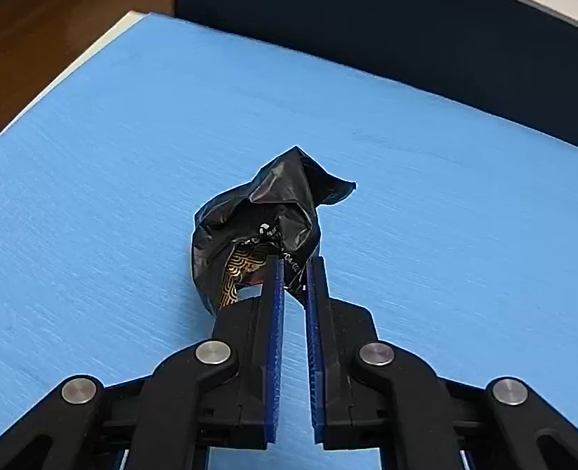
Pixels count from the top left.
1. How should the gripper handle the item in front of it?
Pinch it gently by a raised fold, since it is thin and flexible and could slip or tear.
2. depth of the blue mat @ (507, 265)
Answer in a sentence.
I'd say 22.4 centimeters.
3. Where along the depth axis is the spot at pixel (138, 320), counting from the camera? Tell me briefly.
Somewhere near 17.9 centimeters.
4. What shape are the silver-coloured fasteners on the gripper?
Round, like flat discs
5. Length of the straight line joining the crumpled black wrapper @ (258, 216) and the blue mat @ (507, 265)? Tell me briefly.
About 16.6 centimeters, straight-line.
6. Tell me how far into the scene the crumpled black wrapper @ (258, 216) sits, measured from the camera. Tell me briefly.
Looks like 12.8 centimeters.
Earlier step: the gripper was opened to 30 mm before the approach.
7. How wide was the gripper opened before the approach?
30 mm
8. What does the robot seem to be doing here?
It seems to be reaching to pick up a crumpled wrapper, perhaps to clear it away.
